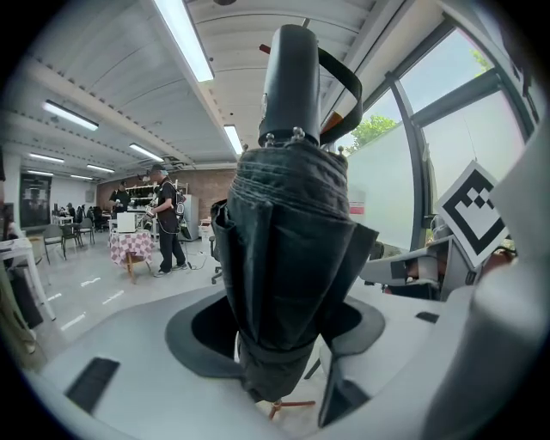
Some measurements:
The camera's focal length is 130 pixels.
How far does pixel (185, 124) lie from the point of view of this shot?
202.8 cm
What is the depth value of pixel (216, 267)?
197.9 cm
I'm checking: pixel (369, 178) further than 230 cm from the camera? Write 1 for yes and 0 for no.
0
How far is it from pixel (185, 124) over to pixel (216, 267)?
295.3 cm
